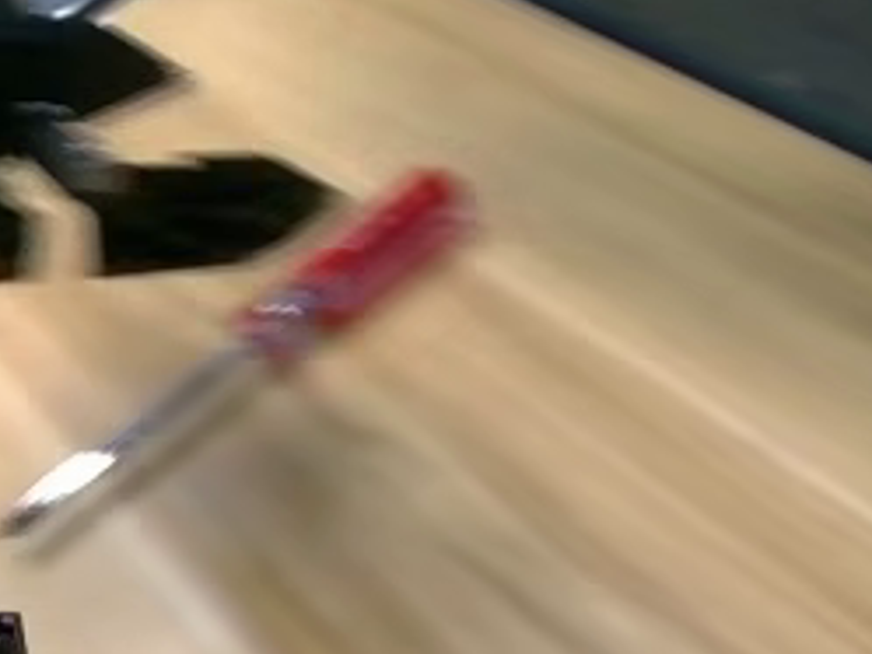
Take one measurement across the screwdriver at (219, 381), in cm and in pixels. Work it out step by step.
Actual size ≈ 16.1 cm
Opposite edges: (61, 508), (460, 188)
Size in the image = √((460 − 61)² + (508 − 188)²) = 511 px
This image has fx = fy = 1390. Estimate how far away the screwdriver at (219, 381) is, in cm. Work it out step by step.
Distance = focal length × actual size / size in the image = 1390 × 16.1 / 511 = 43.8 cm
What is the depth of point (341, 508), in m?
0.396
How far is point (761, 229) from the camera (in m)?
0.405
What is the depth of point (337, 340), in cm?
43.4
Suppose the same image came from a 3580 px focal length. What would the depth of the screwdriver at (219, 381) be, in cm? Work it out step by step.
Distance = focal length × actual size / size in the image = 3580 × 16.1 / 511 = 112.8 cm
